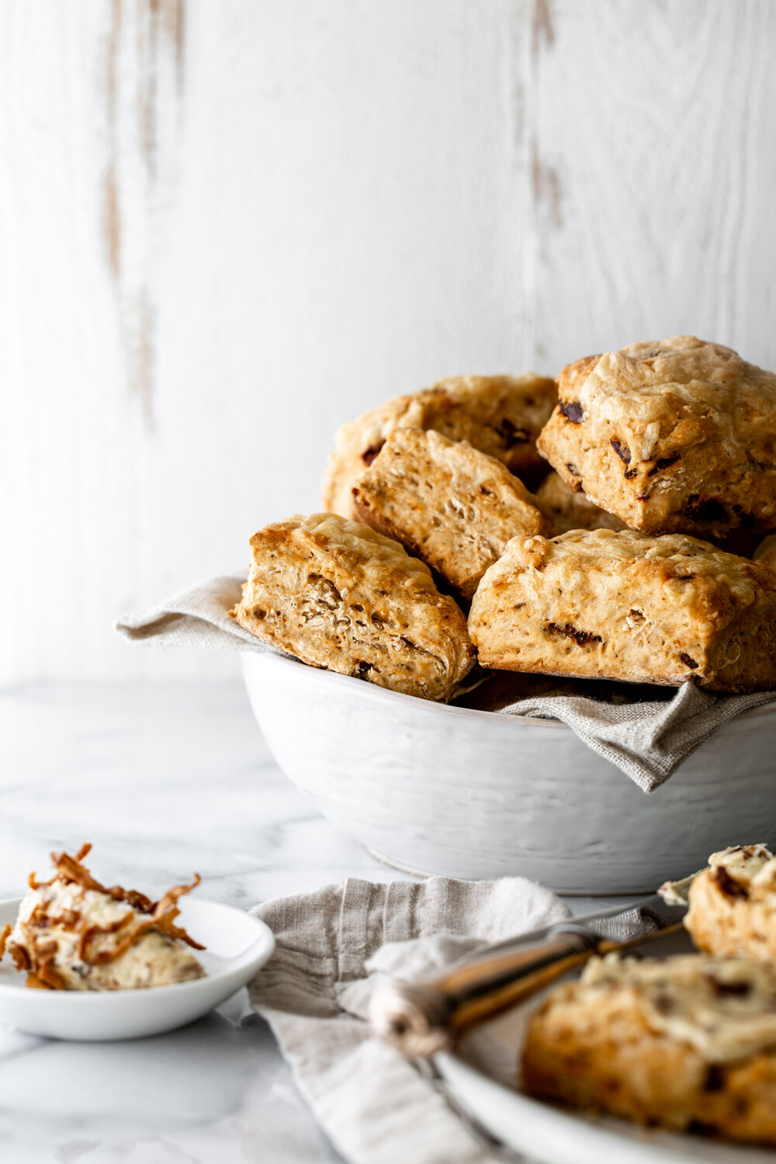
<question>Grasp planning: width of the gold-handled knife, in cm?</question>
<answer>About 1.7 cm</answer>
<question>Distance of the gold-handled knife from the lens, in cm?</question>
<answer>About 49.8 cm</answer>
